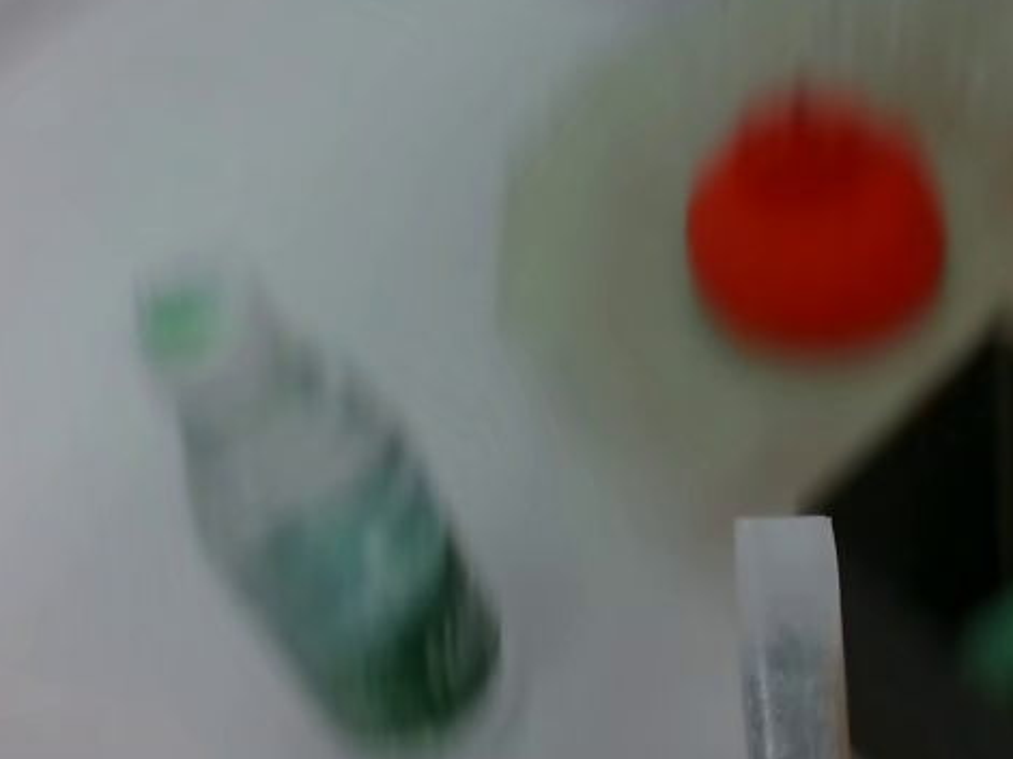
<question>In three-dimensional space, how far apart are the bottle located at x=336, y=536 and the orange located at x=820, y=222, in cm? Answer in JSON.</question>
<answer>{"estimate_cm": 19.9}</answer>
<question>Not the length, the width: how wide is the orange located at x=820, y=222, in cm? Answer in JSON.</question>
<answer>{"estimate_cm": 8.7}</answer>
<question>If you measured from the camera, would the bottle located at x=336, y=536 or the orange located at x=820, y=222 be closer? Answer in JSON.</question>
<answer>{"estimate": "bottle"}</answer>
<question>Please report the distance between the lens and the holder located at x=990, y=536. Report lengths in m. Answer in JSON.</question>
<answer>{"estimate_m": 0.352}</answer>
